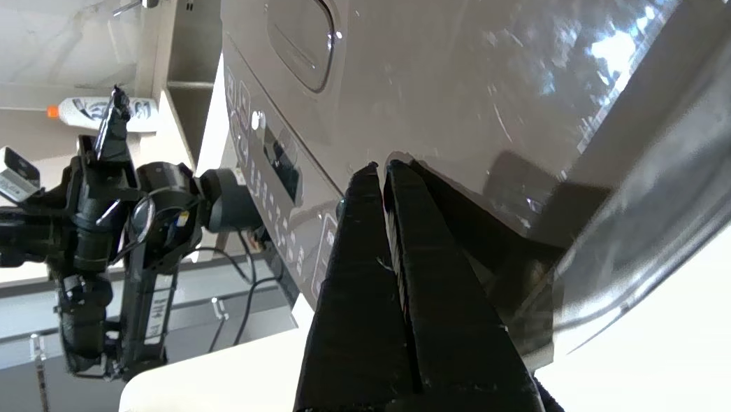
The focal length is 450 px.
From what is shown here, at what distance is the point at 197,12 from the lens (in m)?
1.154

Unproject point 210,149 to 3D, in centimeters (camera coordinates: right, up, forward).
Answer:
(-31.4, 11.4, 89.9)

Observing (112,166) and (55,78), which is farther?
(55,78)

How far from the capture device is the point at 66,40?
3.560 ft

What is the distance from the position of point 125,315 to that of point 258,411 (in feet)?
1.181

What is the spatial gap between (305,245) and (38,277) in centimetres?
84.4

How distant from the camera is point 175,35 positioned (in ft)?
3.819

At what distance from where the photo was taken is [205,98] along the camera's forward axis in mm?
1263

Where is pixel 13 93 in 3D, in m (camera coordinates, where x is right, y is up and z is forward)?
(-0.887, 0.283, 1.091)

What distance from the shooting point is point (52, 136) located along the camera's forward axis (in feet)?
3.545

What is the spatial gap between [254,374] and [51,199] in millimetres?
308

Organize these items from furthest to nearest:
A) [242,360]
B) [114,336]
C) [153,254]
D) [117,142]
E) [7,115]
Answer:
[7,115] → [114,336] → [153,254] → [117,142] → [242,360]

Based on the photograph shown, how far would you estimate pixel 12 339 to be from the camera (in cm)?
77.4

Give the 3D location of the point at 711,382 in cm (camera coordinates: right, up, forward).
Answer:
(17.2, -8.8, 22.6)

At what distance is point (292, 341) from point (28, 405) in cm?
84.0

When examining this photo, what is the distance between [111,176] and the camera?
458 mm

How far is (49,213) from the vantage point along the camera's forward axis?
0.452 m

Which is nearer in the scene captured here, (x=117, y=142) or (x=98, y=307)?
(x=117, y=142)

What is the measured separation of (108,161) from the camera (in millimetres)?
453

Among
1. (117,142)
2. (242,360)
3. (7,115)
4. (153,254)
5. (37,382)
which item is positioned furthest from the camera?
(7,115)

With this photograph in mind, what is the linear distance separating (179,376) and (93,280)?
0.963 ft

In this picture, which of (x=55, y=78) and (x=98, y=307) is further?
(x=55, y=78)

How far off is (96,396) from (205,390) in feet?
2.802
